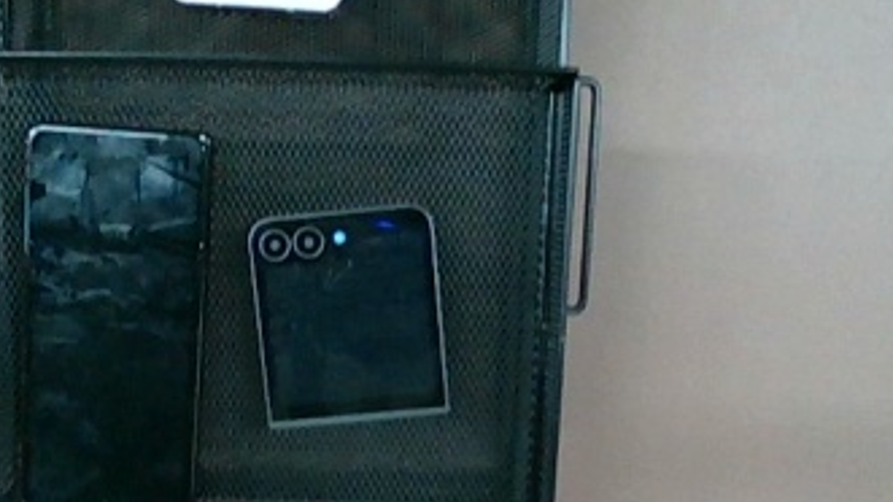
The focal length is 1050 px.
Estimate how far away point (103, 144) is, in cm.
40.1
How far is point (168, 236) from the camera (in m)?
0.405
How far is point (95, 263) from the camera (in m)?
0.409
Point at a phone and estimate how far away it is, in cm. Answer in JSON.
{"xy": [117, 225], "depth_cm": 40.5}
